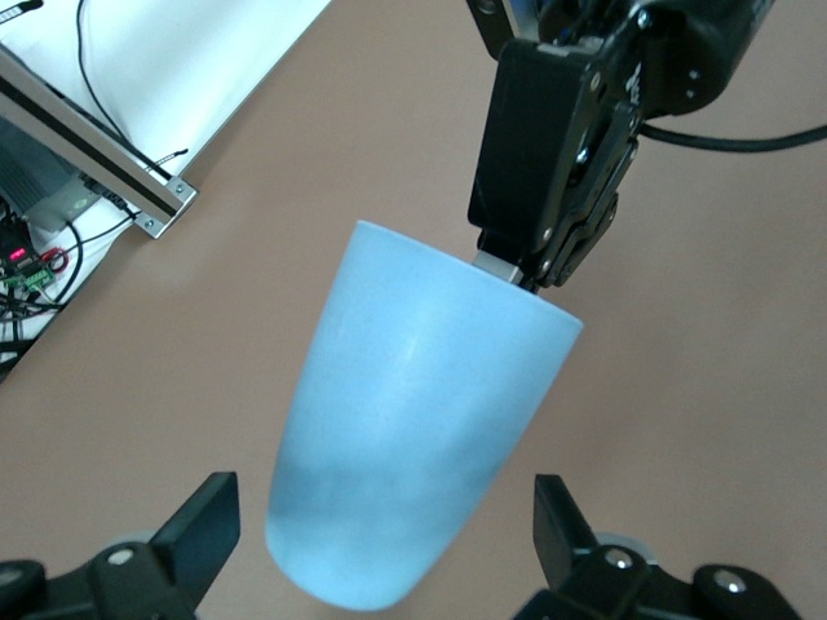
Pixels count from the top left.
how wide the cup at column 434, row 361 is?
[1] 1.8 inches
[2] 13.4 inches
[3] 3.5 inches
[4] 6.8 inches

[3] 3.5 inches

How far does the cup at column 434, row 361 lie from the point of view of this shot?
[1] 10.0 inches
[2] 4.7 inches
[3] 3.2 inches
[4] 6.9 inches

[4] 6.9 inches

